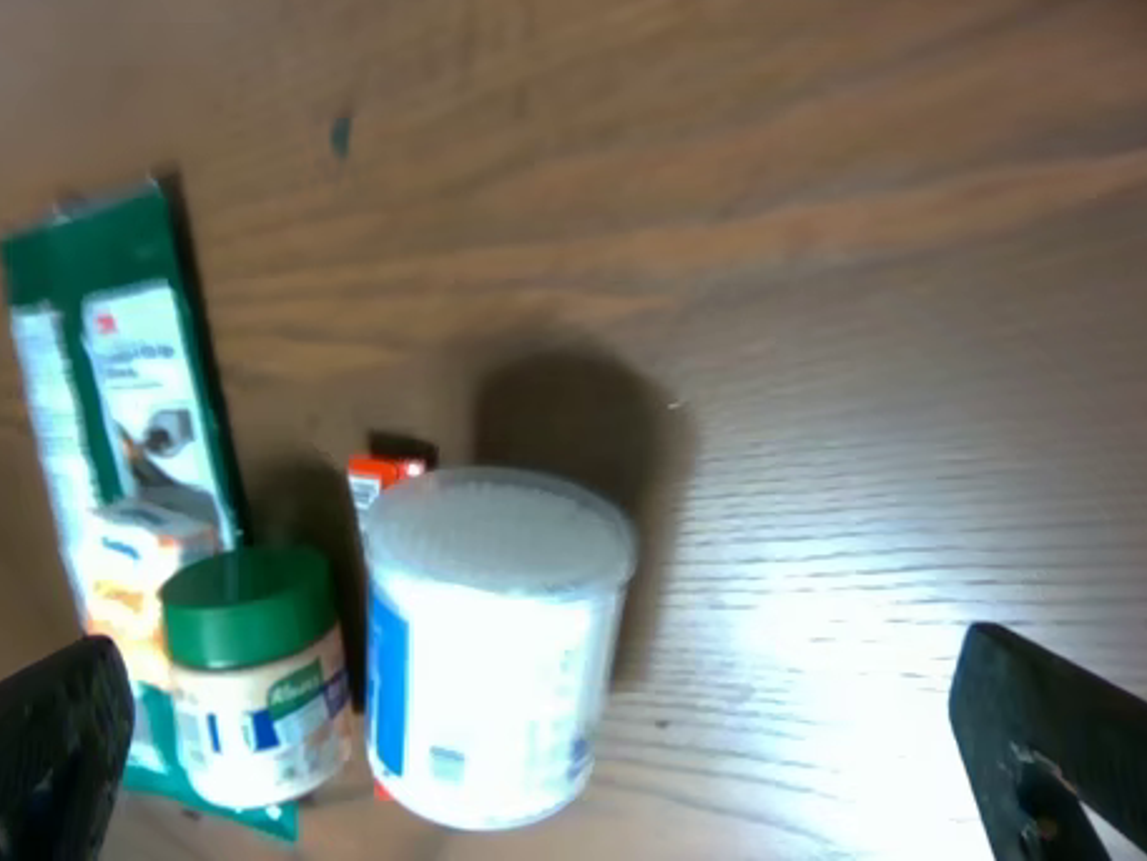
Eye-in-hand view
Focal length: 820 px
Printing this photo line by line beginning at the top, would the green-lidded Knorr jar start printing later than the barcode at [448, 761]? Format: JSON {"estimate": "no"}
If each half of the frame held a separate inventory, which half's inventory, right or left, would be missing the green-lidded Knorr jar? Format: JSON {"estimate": "right"}
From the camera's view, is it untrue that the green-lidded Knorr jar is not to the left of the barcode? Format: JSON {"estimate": "yes"}
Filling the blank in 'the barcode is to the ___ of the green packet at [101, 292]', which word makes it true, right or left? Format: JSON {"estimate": "right"}
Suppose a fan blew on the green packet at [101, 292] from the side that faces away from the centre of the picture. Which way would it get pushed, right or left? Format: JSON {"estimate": "right"}
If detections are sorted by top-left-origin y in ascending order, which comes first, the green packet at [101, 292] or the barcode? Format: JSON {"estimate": "the green packet"}
